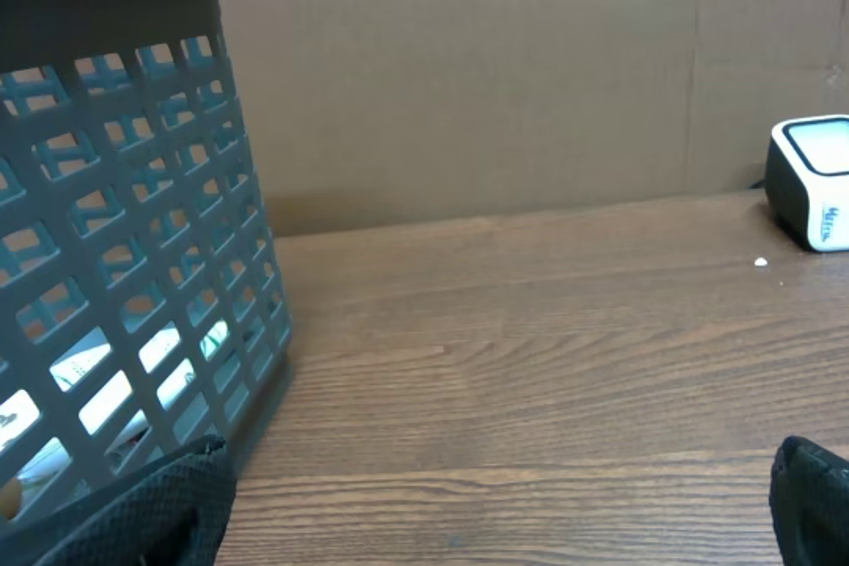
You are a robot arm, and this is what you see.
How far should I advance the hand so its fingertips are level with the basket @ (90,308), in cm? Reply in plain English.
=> 10.7 centimetres ahead.
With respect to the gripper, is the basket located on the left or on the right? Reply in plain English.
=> Going by the photo, left.
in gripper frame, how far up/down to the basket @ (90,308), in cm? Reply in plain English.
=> It's 2.6 centimetres down in the gripper's frame.
